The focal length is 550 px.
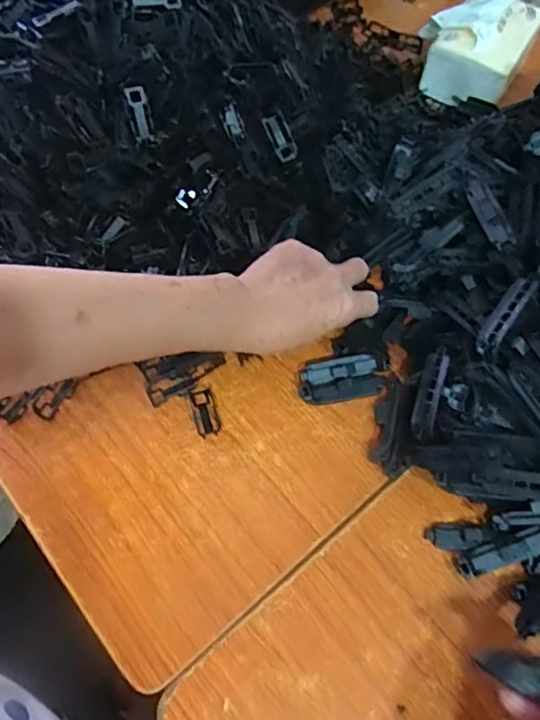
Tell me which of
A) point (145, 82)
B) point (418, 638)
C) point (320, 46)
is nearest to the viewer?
point (418, 638)

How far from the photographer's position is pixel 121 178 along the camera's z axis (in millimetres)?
454

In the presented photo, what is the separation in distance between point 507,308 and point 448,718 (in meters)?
0.280

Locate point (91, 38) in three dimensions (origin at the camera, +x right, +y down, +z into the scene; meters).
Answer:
(-0.141, -0.254, 0.436)

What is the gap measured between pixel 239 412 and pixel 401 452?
5.17 inches

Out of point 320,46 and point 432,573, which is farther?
point 320,46

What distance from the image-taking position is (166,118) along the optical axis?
45.3 centimetres

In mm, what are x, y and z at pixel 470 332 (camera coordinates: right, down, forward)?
(153, -21, 421)

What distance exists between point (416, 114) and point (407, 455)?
1.232ft

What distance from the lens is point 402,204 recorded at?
0.475 metres

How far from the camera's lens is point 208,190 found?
47.9 centimetres

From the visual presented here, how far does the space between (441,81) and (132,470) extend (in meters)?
0.527

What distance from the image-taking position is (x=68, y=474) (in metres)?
0.420

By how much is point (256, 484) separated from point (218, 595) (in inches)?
3.27

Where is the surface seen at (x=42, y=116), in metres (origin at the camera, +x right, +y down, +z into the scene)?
(-0.182, -0.194, 0.441)

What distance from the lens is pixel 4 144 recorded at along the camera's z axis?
0.462m

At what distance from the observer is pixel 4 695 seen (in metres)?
0.395

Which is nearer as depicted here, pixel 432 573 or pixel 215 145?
pixel 432 573

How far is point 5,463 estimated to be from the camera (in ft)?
1.394

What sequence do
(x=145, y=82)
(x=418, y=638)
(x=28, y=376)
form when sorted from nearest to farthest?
1. (x=28, y=376)
2. (x=418, y=638)
3. (x=145, y=82)

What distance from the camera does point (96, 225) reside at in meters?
0.458

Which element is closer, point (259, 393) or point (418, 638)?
point (418, 638)

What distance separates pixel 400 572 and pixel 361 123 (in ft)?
1.296
